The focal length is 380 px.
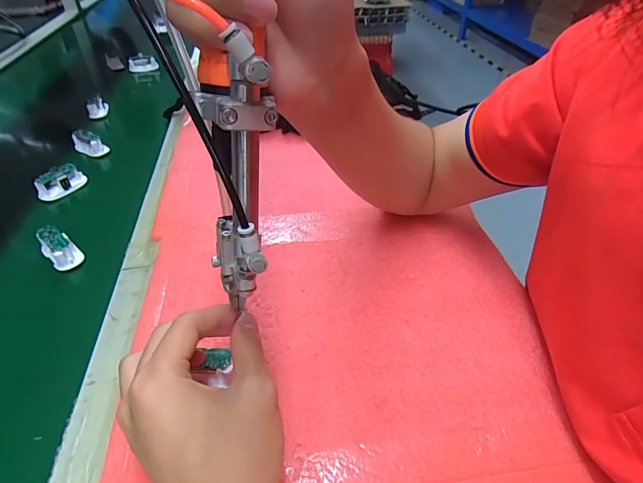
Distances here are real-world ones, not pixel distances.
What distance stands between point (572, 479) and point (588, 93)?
0.24 metres

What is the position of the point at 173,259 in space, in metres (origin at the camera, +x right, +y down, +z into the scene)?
(-0.149, 0.018, 0.386)

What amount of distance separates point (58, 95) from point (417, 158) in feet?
4.90

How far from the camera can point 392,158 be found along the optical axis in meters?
0.32

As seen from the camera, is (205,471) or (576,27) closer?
(205,471)

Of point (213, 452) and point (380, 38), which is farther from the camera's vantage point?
point (380, 38)

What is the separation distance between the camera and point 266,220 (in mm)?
431

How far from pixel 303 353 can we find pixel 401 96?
46.9cm

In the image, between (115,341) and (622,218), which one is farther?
(115,341)

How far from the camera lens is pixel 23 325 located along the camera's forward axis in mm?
870

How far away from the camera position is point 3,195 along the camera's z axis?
0.89m

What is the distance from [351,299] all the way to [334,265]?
4.3 cm

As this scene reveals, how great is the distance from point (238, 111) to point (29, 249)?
101.2cm

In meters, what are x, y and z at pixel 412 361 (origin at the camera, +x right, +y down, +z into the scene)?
(0.072, 0.096, 0.306)

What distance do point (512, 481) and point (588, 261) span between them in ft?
0.49

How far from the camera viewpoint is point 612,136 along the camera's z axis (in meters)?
0.23

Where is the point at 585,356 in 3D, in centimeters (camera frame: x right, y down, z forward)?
(17.8, 7.8, 25.9)

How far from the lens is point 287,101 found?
213 mm

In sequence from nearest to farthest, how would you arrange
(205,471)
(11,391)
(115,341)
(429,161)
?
(205,471)
(115,341)
(429,161)
(11,391)

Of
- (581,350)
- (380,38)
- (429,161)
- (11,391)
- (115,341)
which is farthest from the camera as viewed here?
(380,38)

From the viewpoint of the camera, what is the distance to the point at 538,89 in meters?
0.28

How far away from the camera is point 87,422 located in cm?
27.5

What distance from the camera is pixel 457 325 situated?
0.33 m
